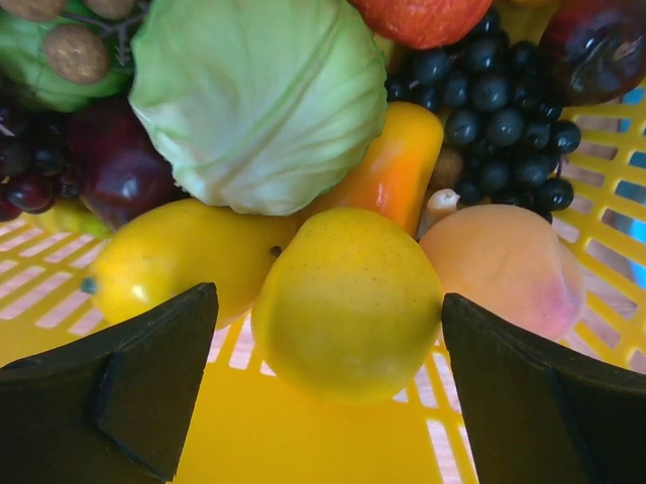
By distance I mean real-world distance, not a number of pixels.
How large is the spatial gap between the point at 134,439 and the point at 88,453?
0.055 ft

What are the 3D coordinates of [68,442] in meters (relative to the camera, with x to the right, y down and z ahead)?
(-0.045, 0.034, 0.067)

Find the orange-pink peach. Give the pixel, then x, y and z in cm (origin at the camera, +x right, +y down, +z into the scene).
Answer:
[505, 266], at (7.3, 0.9, 16.4)

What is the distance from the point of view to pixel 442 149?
0.738ft

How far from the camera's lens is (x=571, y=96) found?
7.21 inches

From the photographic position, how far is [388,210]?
20.4 centimetres

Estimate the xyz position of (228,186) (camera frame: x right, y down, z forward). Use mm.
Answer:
(-37, -22, 143)

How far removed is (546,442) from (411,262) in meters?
0.079

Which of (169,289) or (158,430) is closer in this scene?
(158,430)

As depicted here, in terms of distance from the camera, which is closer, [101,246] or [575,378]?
[575,378]

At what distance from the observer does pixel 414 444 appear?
16.4 cm

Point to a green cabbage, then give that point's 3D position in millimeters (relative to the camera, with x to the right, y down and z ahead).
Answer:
(257,100), at (-23, -47, 127)

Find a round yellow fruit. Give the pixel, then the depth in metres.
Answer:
(347, 303), 0.134 metres

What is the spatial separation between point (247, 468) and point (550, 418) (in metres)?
0.109

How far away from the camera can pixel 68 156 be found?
203mm

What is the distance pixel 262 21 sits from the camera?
12.5 cm

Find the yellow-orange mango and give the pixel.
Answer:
(388, 170)

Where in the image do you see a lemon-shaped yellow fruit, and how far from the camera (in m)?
(171, 264), 0.148 m

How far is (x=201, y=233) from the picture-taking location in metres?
0.158

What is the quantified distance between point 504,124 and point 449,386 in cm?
13.5

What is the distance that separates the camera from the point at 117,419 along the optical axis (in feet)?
0.265

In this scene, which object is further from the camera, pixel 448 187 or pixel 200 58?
pixel 448 187
